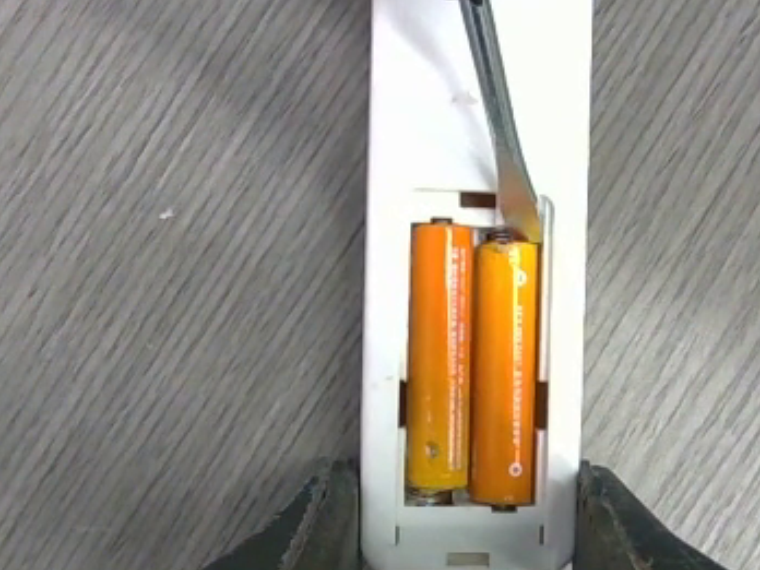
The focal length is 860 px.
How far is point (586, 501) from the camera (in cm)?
12.3
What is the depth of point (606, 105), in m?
0.16
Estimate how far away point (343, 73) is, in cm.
15.2
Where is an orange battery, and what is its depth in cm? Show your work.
Position in the image: (509, 265)
Opposite edges: (500, 505), (507, 234)
Size in the image = sqrt((507 - 500)^2 + (505 - 234)^2) = 271 px
Physical size ≈ 4.3 cm
Depth = focal length * physical size / size in the image = 860 * 4.3 / 271 = 13.6 cm
